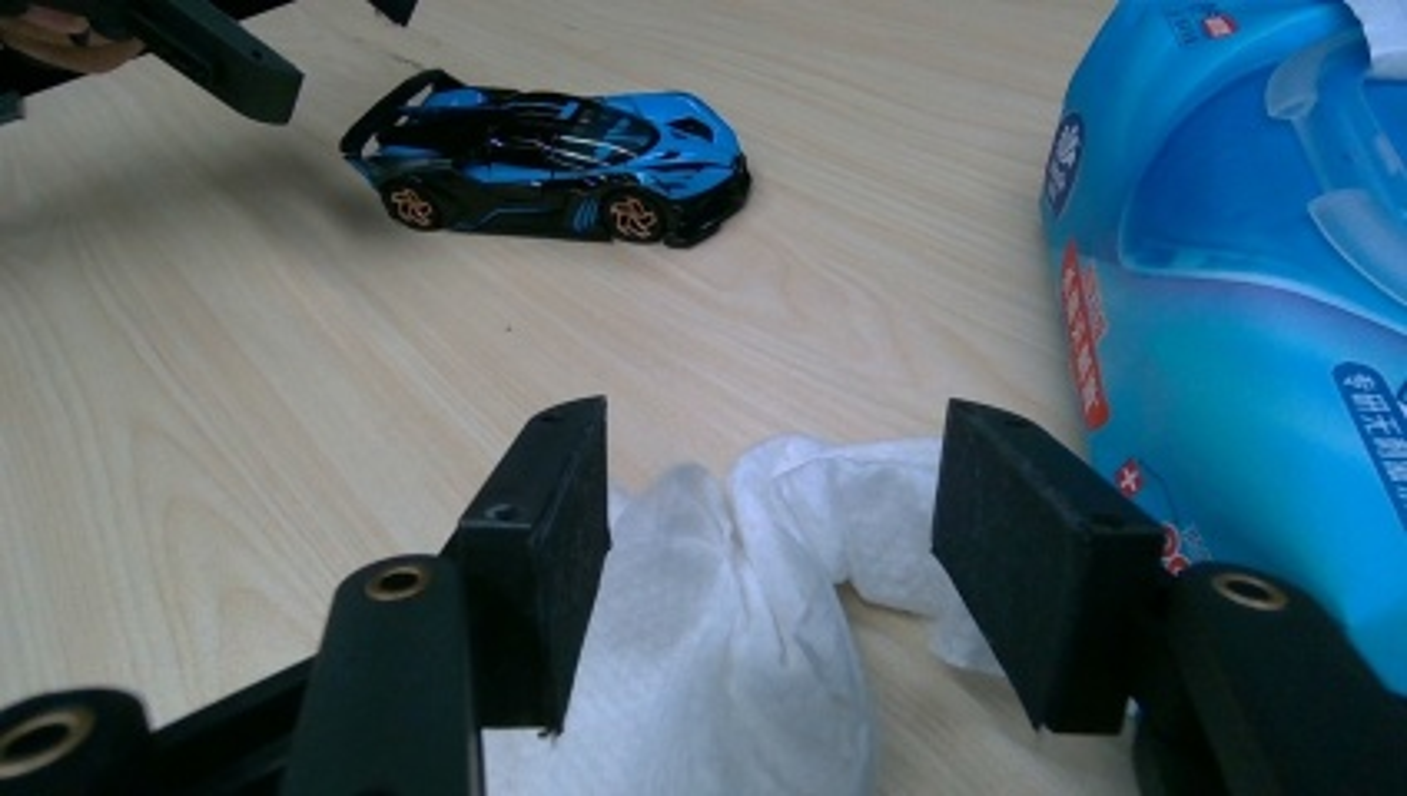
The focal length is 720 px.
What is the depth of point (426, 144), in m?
0.271
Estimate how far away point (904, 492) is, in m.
0.156
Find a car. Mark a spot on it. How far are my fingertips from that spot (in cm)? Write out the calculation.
Where the fingertips would meet: pixel (759, 439), depth: about 11.2 cm
Car: pixel (545, 164), depth: about 25.9 cm
Forward = object depth - fingertip depth = 25.9 - 11.2 = 14.7 cm
Right of the fingertips: about -6.5 cm
Down from the fingertips: about -9.0 cm
Straight-line distance = sqrt(forward^2 + right^2 + down^2) = sqrt(14.7^2 + (-6.5)^2 + (-9.0)^2) = 18.4 cm
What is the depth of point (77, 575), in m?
0.187
